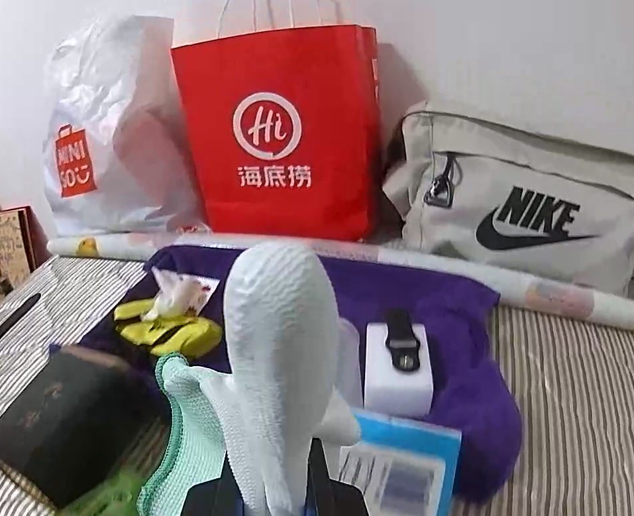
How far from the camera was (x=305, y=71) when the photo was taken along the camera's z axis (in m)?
0.42

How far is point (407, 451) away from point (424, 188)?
324mm

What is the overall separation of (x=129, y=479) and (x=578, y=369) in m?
0.40

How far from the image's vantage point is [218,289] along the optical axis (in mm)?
427

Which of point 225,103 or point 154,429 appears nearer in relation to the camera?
point 154,429

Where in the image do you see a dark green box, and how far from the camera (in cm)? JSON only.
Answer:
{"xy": [75, 419], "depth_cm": 22.6}

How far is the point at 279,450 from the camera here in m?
0.09

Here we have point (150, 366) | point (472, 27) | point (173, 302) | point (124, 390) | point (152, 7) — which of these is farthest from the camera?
point (152, 7)

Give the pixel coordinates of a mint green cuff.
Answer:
(187, 432)

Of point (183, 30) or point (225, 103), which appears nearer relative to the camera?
point (225, 103)

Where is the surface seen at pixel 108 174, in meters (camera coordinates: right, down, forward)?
(-0.268, -0.122, 0.483)

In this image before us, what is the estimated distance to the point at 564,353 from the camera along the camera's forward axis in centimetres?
34.8

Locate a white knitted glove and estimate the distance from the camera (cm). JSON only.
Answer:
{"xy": [277, 346], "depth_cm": 8.9}

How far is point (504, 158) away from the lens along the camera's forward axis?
40.2cm

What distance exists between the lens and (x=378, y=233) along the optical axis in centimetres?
54.1

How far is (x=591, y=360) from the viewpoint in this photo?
336 mm

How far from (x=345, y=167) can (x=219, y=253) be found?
177 millimetres

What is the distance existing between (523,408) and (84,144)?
58.3 cm

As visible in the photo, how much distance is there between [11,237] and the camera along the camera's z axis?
2.581ft

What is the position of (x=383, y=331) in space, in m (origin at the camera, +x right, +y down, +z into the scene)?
(0.055, 0.059, 0.330)
